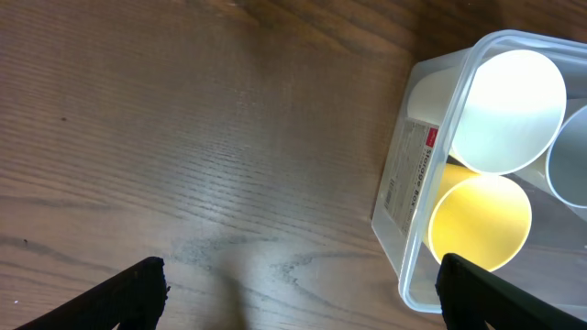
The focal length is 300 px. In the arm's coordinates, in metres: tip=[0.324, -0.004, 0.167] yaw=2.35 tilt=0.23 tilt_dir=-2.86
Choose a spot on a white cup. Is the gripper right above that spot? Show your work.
White cup: pixel (512, 115)
Where the gripper would land: (272, 153)
Error right in the picture ≈ 0.153 m
Error up in the picture ≈ 0.041 m
Picture right, in the arm's axes = (cos(yaw), sin(yaw)) = (cos(2.35), sin(2.35)) = (-0.703, 0.711)
Picture up, in the arm's axes = (-sin(yaw), cos(yaw)) = (-0.711, -0.703)
Move = error right * picture right + error up * picture up = 0.153 * (-0.703, 0.711) + 0.041 * (-0.711, -0.703) = (-0.137, 0.080) m
Goal = tip + move = (0.324, -0.004) + (-0.137, 0.080) = (0.187, 0.076) m
Distance to move = sqrt((-0.137)^2 + 0.080^2) = 0.159 m
Lined up (within 0.02 m)? 0.159 >= 0.02, so no
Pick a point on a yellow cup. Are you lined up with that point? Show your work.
Yellow cup: pixel (480, 224)
Where the gripper would land: (272, 153)
Error right in the picture ≈ 0.162 m
Error up in the picture ≈ -0.046 m
Picture right, in the arm's axes = (cos(yaw), sin(yaw)) = (cos(2.35), sin(2.35)) = (-0.703, 0.711)
Picture up, in the arm's axes = (-sin(yaw), cos(yaw)) = (-0.711, -0.703)
Move = error right * picture right + error up * picture up = 0.162 * (-0.703, 0.711) + (-0.046) * (-0.711, -0.703) = (-0.081, 0.148) m
Goal = tip + move = (0.324, -0.004) + (-0.081, 0.148) = (0.243, 0.144) m
Distance to move = sqrt((-0.081)^2 + 0.148^2) = 0.169 m
Lined up (within 0.02 m)? 0.169 >= 0.02, so no
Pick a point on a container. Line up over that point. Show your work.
Container: pixel (545, 270)
Where the gripper would land: (272, 153)
Error right in the picture ≈ 0.308 m
Error up in the picture ≈ -0.140 m
Picture right, in the arm's axes = (cos(yaw), sin(yaw)) = (cos(2.35), sin(2.35)) = (-0.703, 0.711)
Picture up, in the arm's axes = (-sin(yaw), cos(yaw)) = (-0.711, -0.703)
Move = error right * picture right + error up * picture up = 0.308 * (-0.703, 0.711) + (-0.140) * (-0.711, -0.703) = (-0.117, 0.317) m
Goal = tip + move = (0.324, -0.004) + (-0.117, 0.317) = (0.207, 0.313) m
Distance to move = sqrt((-0.117)^2 + 0.317^2) = 0.338 m
Lined up already (within 0.02 m)? 0.338 >= 0.02, so no
